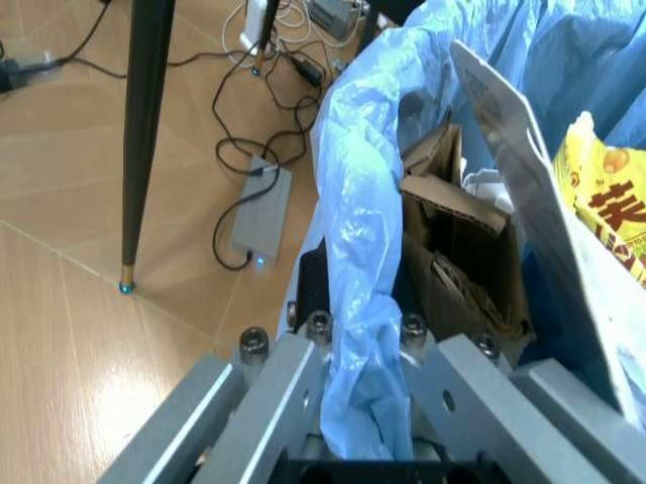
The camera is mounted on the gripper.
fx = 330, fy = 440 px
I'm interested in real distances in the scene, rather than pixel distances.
The straight-line distance between the point at x=110, y=250 and the point at x=290, y=78 is 81.5 cm.
The point at x=304, y=56 is at a depth of 136.9 cm.
The point at x=110, y=250 sits 80.3 cm from the camera.
The point at x=225, y=345 appears at a camera distance of 81.6 cm.
The camera sees the point at x=290, y=78 at a depth of 130.5 cm.
Judging by eye, the point at x=217, y=27 is 125.5 cm from the camera.
Going straight from the point at x=217, y=27 to the point at x=247, y=124 covers 37.0 cm.
